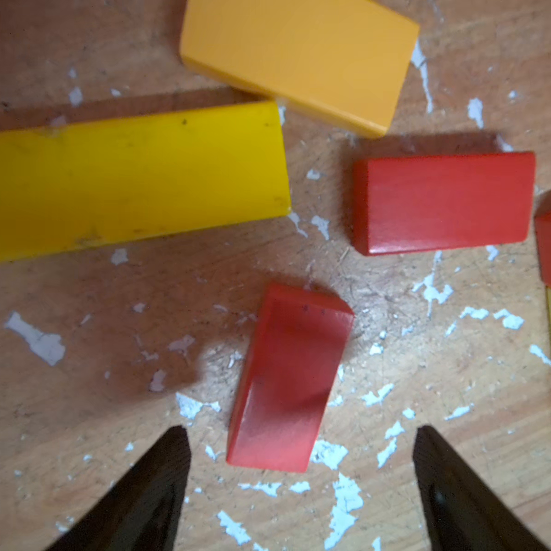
**Give the two-axis move, ignoring depth, that centers the gripper on the red block @ (305, 322). Answer in a sentence.**
I'd say 0.2 cm right and 2.8 cm up.

**Give the two-axis move, ignoring depth, that centers the gripper on the long yellow block @ (33, 192). Answer in a sentence.**
I'd say 6.8 cm left and 6.8 cm up.

**Give the depth of the long yellow block @ (33, 192) relative to the camera. Tell me briefly.**
About 7.9 cm from the camera.

